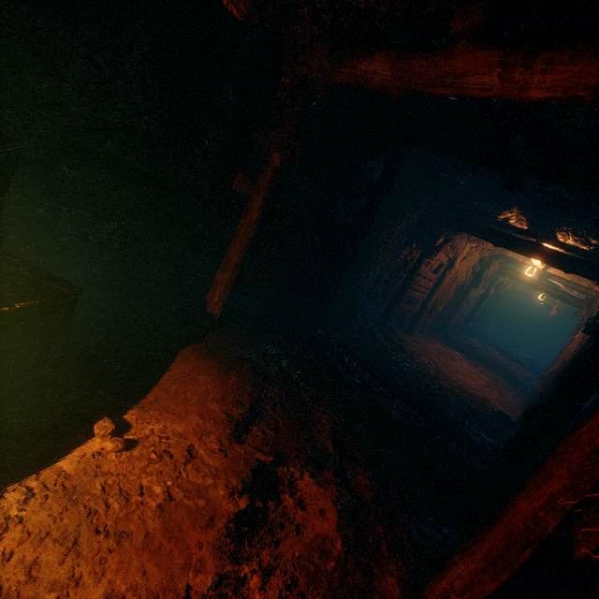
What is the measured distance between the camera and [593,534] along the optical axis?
163 centimetres

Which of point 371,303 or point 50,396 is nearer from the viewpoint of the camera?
point 50,396

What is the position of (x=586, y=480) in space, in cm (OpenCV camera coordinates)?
(171, 108, 179)

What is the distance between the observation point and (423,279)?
33.0 ft

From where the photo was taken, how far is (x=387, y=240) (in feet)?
25.6

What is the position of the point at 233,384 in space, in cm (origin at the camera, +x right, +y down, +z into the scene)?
(-82, 105, 372)

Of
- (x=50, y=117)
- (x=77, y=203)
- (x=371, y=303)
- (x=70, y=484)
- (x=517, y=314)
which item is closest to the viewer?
(x=70, y=484)

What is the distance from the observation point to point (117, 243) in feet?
13.8

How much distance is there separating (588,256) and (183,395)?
869 centimetres

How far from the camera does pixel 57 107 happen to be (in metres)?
2.90

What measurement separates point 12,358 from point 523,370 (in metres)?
20.1

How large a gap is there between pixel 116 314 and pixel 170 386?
4.85ft

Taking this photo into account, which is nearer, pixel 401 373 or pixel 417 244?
pixel 401 373

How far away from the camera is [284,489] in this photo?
2740mm

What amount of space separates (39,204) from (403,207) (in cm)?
697

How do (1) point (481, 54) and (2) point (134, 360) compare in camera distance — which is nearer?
(1) point (481, 54)

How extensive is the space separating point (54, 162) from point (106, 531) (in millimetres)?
3491

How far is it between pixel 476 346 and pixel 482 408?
10.5 meters

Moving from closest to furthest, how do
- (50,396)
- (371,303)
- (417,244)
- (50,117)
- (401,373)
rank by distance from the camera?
(50,396), (50,117), (401,373), (417,244), (371,303)

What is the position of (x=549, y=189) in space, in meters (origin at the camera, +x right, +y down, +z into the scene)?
(4.42, -1.94, 5.29)

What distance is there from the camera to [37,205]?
329 cm

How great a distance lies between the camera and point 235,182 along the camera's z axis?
13.4 ft

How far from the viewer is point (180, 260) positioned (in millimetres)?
4758
